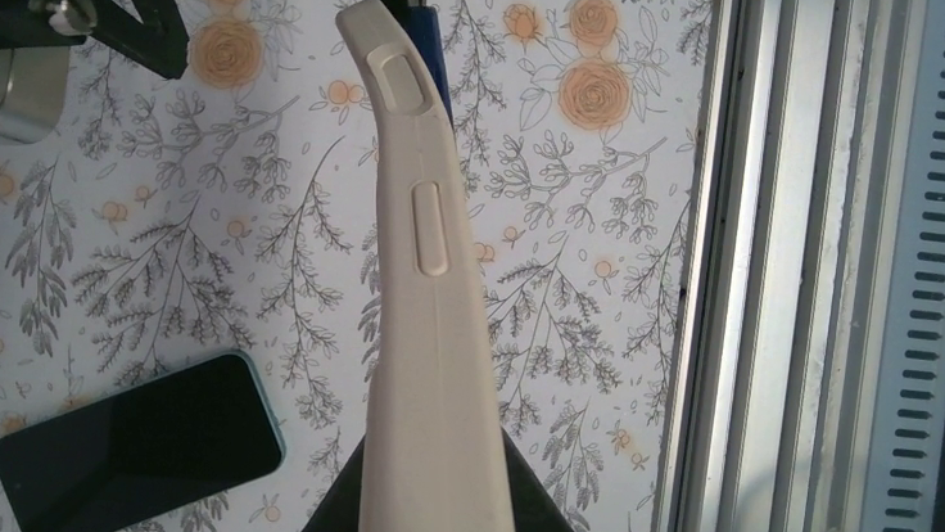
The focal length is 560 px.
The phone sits 298 mm from the camera.
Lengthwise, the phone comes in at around 146 mm.
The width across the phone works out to 68 mm.
